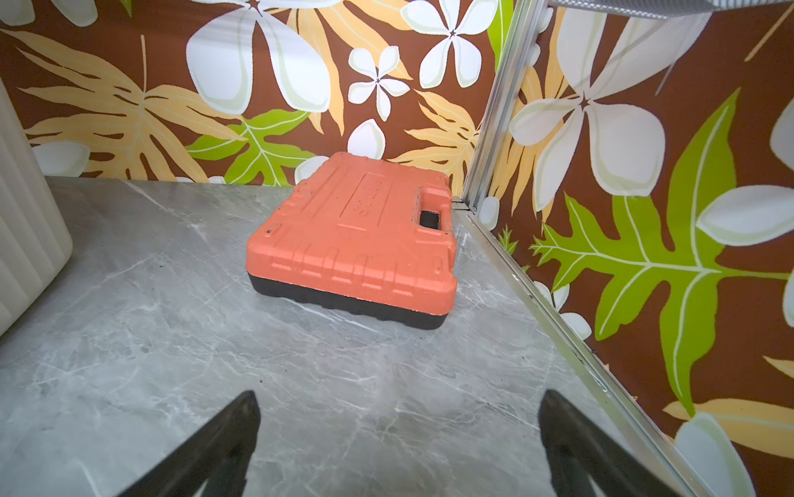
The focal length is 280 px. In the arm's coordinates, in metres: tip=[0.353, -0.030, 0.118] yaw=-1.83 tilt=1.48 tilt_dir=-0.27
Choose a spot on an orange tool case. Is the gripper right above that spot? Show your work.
Orange tool case: at (357, 244)
Going straight down, the gripper lands: below the picture
Error right in the picture ≈ -0.032 m
Error up in the picture ≈ 0.166 m
Picture right, in the arm's axes = (cos(yaw), sin(yaw)) = (cos(-1.83), sin(-1.83)) = (-0.256, -0.967)
Picture up, in the arm's axes = (-sin(yaw), cos(yaw)) = (0.967, -0.256)
Move = error right · picture right + error up · picture up = -0.032 · (-0.256, -0.967) + 0.166 · (0.967, -0.256) = (0.169, -0.012) m
Target = tip + move = (0.353, -0.030) + (0.169, -0.012) = (0.522, -0.042) m
Length of the move = √(0.169² + (-0.012)²) = 0.169 m
Lined up (within 0.02 m)? 0.169 ≥ 0.02, so no
